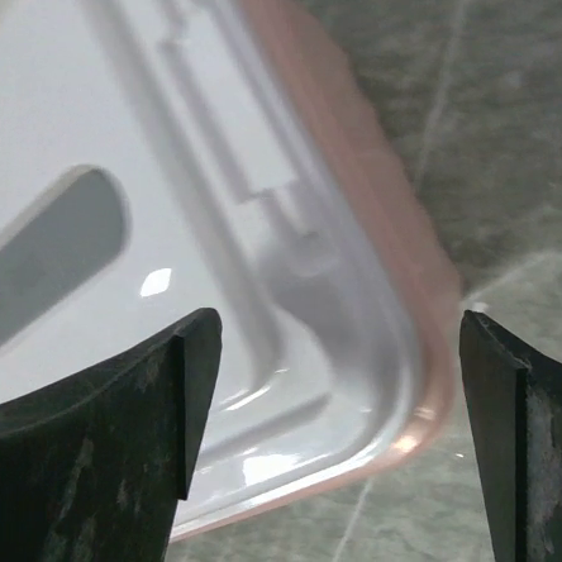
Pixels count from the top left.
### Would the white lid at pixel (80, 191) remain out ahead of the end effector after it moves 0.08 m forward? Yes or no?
No.

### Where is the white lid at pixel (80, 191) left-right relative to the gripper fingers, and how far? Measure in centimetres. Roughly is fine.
Roughly 9 cm to the left for the white lid at pixel (80, 191).

